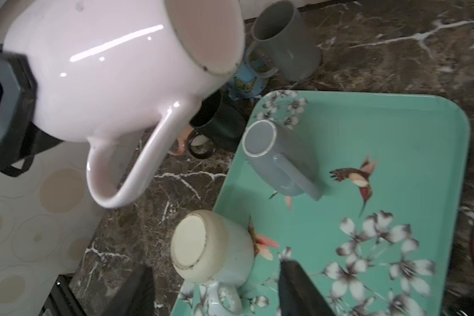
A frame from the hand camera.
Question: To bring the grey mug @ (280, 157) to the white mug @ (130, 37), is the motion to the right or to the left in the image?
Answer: left

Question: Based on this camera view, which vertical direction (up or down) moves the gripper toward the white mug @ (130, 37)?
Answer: up

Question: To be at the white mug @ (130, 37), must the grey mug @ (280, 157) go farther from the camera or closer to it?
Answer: closer

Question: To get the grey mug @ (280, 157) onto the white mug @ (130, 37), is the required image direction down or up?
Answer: up

